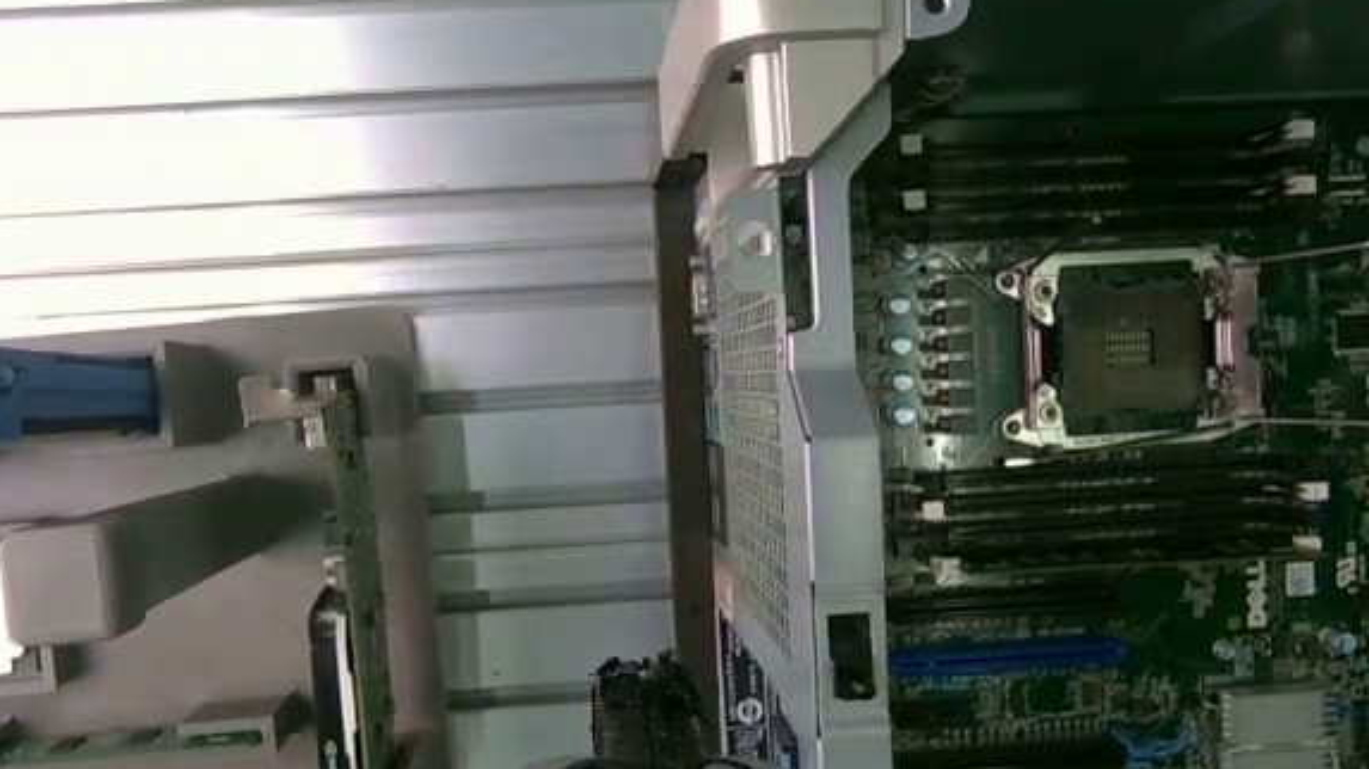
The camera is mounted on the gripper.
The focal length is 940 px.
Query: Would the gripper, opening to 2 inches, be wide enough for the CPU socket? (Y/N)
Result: N
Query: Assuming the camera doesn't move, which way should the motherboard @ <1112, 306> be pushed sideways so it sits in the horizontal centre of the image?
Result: left
